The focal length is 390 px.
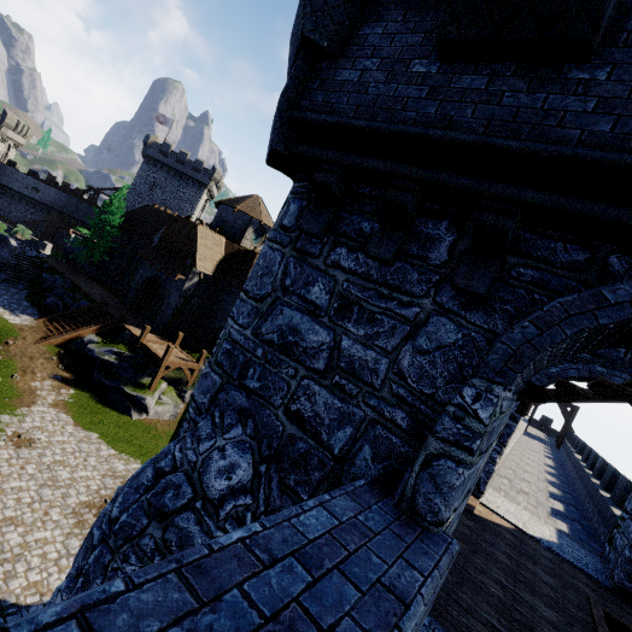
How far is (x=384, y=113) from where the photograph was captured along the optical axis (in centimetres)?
417

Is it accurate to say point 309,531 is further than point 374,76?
No

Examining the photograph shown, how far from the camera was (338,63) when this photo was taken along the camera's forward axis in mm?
4624

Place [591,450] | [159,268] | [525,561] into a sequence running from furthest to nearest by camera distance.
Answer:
1. [159,268]
2. [591,450]
3. [525,561]

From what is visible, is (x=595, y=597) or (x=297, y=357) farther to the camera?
(x=595, y=597)

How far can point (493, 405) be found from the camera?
11.6ft

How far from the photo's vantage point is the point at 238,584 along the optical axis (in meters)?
1.94

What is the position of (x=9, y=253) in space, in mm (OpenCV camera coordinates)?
(-26361, -5381, 31338)

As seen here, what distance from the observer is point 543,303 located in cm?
358

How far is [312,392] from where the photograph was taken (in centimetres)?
451

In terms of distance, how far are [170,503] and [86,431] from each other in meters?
20.0

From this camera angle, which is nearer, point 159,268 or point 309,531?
point 309,531

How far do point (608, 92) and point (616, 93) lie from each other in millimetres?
60

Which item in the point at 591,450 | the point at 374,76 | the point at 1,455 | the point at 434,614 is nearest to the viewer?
the point at 374,76

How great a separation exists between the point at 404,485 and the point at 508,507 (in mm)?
9564

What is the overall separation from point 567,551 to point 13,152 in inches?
3030

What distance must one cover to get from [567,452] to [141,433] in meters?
30.3

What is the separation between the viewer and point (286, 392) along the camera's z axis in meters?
4.68

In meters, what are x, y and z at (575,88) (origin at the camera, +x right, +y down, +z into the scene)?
(2.22, -1.96, 3.30)

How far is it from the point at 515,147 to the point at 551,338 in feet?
5.52

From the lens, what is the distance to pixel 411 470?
369cm

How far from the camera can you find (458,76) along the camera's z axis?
3831 millimetres

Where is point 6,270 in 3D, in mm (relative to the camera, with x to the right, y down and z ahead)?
(-26094, -3865, 30867)
